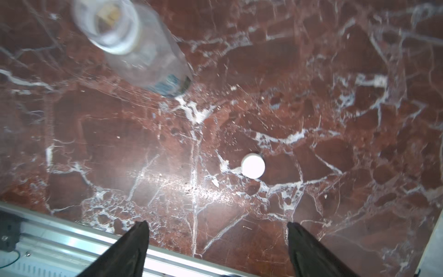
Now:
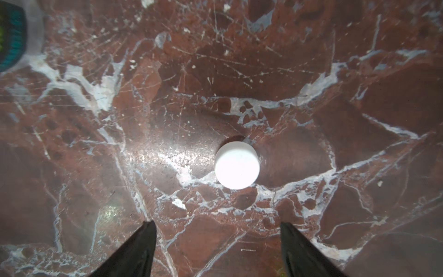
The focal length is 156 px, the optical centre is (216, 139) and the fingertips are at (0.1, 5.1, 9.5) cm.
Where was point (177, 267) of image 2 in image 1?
[198, 232]
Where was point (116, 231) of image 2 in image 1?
[171, 193]
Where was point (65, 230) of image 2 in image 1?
[141, 184]
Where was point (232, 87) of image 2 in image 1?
[258, 128]
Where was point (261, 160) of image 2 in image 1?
[265, 166]
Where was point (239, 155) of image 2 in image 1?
[256, 158]
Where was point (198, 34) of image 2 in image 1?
[249, 104]
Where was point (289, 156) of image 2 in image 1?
[279, 168]
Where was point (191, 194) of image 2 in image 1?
[224, 178]
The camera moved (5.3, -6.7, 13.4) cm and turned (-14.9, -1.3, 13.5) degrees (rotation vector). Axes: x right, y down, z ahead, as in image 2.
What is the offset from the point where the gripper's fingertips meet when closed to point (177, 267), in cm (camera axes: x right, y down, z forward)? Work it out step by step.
Match in image 1: (198, 232)
Lens distortion: small
Without the rotation = (198, 232) rotated by (14.9, 1.3, -13.5) degrees = (219, 185)
Disparity in y = 185 − 267 = -82 px
Pixels from centre = 185 − 139 = 46 px
Depth = (focal length × move down − pixels from centre × move ahead) ÷ disparity = (156 × (-6.7) − 46 × 13.4) ÷ (-82) = (-1045.2 − 616.4) ÷ (-82) = -1661.6 ÷ (-82) = 20.3 cm
Right of the camera ≈ -5.1 cm
Down from the camera ≈ 15.5 cm
Offset = (right, down, depth) − fingertips = (-5.1, 15.5, 20.3) − (0.1, 5.1, 9.5) = (-5.2, 10.4, 10.8) cm
Between the fingers? no
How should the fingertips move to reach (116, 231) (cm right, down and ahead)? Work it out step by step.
Match in image 1: (171, 193)
Lens distortion: small
Without the rotation = (171, 193) rotated by (14.9, 1.3, -13.5) degrees = (186, 158)
Disparity in y = 158 − 231 = -73 px
Pixels from centre = 158 − 139 = 19 px
Depth = (focal length × move down − pixels from centre × move ahead) ÷ disparity = (156 × (-6.7) − 19 × 13.4) ÷ (-73) = (-1045.2 − 254.6) ÷ (-73) = -1299.8 ÷ (-73) = 17.8 cm
Right of the camera ≈ -11.4 cm
Down from the camera ≈ 9.8 cm
Offset = (right, down, depth) − fingertips = (-11.4, 9.8, 17.8) − (0.1, 5.1, 9.5) = (-11.5, 4.7, 8.3) cm
Between the fingers? no
